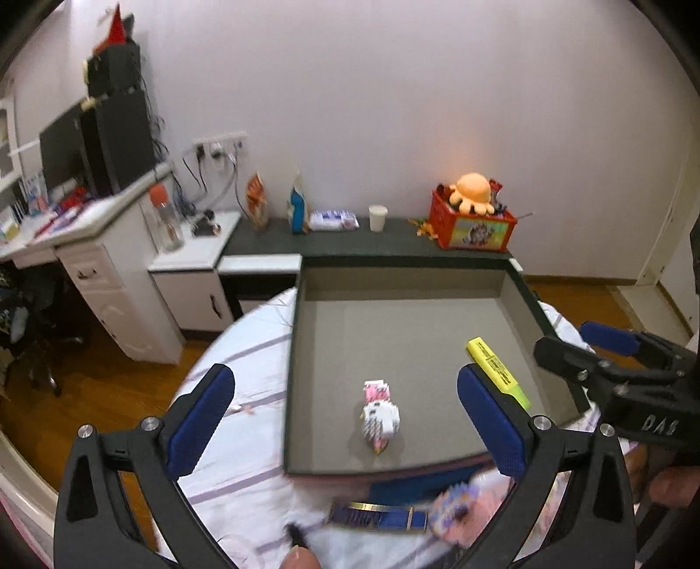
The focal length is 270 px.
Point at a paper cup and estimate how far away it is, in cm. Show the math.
Location: (377, 212)
Opposite edges: (378, 205), (378, 232)
Apparent size = 232 − 205 = 27 px
Physical size ≈ 11.0 cm
Distance from the camera = focal length × physical size ÷ apparent size = 270 × 11.0 ÷ 27 = 110.0 cm
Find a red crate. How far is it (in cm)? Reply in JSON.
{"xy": [458, 230], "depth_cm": 95.2}
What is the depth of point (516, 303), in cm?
30.3
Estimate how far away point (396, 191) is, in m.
1.092
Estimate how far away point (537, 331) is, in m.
0.258
